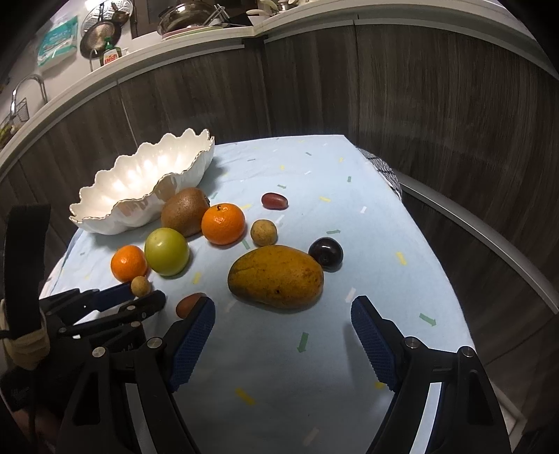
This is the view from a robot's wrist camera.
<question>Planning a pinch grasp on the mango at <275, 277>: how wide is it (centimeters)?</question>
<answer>4.8</answer>
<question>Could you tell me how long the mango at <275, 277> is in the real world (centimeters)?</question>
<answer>7.3</answer>
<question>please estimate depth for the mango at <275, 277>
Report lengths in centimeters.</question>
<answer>14.6</answer>
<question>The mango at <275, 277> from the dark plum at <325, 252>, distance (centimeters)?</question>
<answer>5.0</answer>
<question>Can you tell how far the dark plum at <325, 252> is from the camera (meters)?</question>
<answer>0.172</answer>
